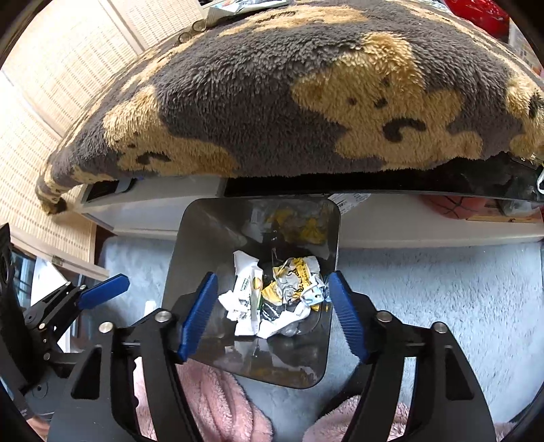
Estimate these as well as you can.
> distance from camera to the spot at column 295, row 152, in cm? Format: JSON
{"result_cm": 14.2}
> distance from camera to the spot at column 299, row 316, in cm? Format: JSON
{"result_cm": 32.8}
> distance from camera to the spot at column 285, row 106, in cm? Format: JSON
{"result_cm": 10.4}
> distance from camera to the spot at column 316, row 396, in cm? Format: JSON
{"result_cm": 30.7}
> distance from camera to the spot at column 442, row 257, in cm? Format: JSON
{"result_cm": 34.0}
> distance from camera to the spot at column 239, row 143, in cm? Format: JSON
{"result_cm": 13.9}
